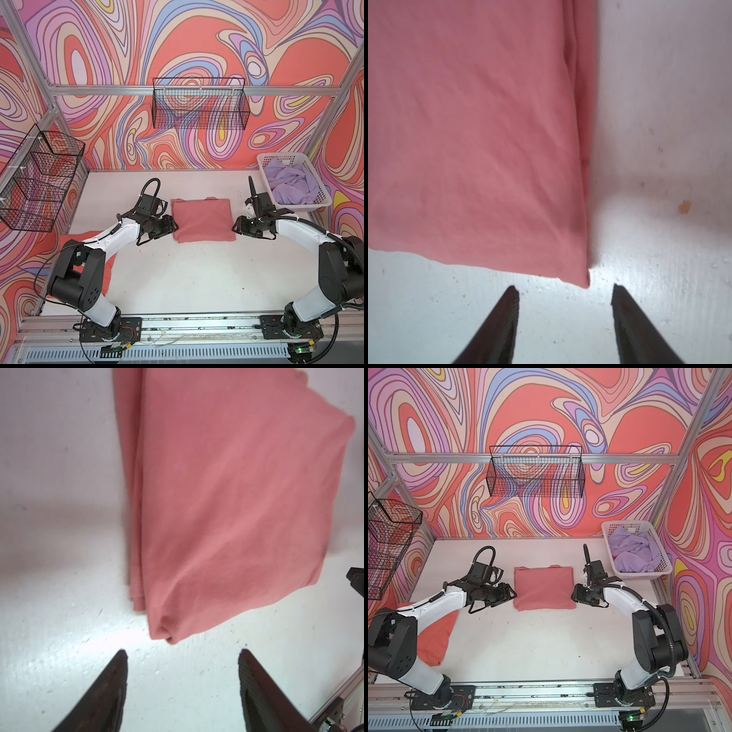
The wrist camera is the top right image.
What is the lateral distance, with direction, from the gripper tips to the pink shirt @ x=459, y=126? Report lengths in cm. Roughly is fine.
left: 8 cm
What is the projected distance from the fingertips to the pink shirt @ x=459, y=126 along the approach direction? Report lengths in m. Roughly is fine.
0.09 m
